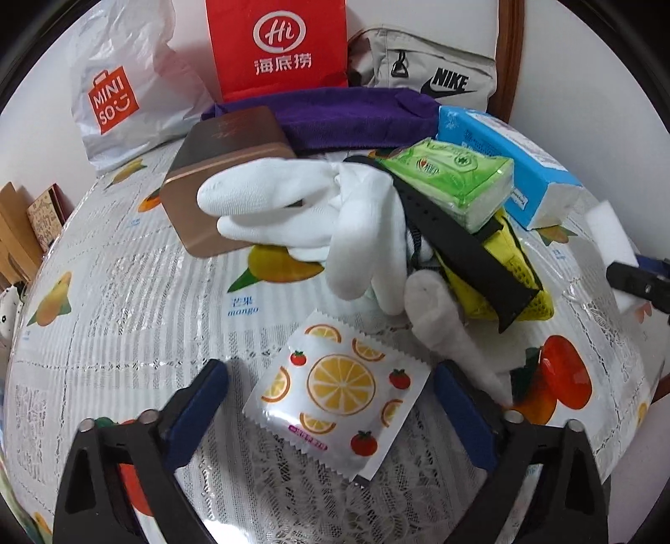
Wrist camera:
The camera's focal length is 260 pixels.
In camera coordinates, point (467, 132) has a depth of 19.5cm.
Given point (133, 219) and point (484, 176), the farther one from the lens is point (133, 219).
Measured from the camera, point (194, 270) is 14.9cm away.
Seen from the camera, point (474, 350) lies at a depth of 10.5cm.
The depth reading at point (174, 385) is 10.5cm.
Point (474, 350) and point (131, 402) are 17.7cm apart.
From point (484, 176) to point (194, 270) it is 17.9cm.
